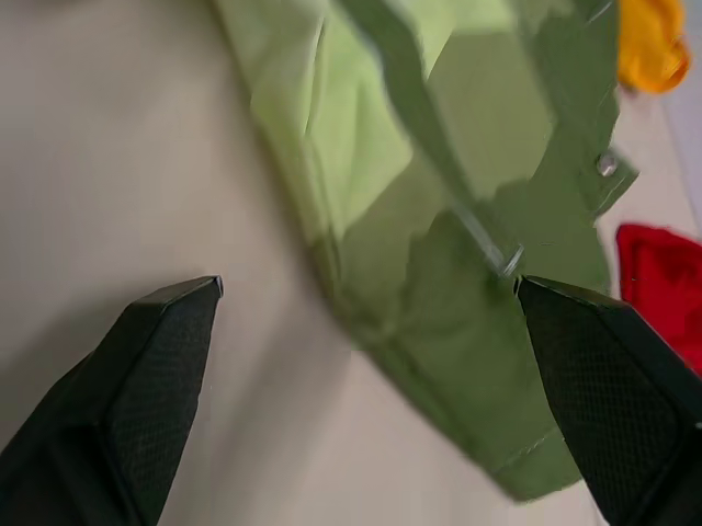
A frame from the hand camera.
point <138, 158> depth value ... 0.100 metres
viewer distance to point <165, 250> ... 0.099 metres
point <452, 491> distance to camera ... 0.133 metres
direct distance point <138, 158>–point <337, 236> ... 0.051 metres
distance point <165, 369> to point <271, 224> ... 0.057 metres
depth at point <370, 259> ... 0.121 metres
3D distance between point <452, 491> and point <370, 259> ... 0.077 metres
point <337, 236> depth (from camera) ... 0.115 metres
